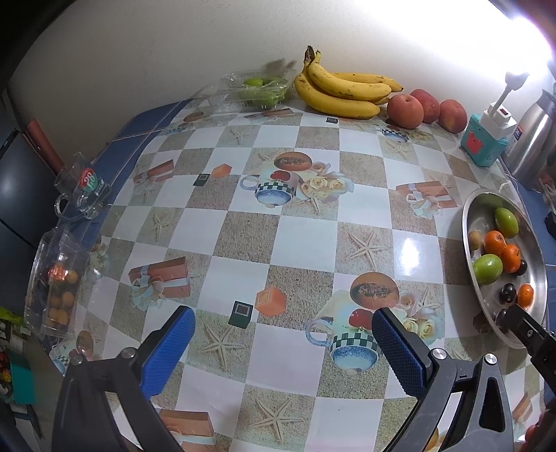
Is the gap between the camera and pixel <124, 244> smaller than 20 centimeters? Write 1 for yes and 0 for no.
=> 0
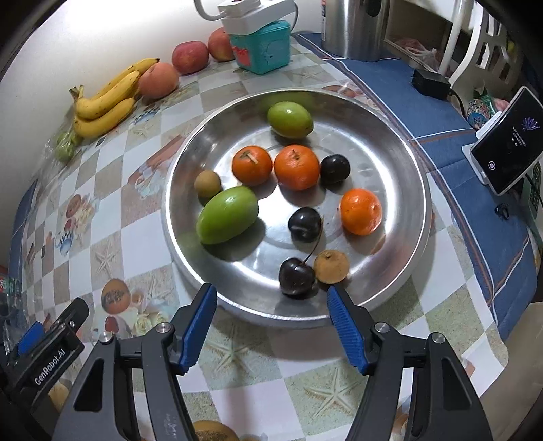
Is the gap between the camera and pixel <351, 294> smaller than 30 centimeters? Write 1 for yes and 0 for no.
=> 1
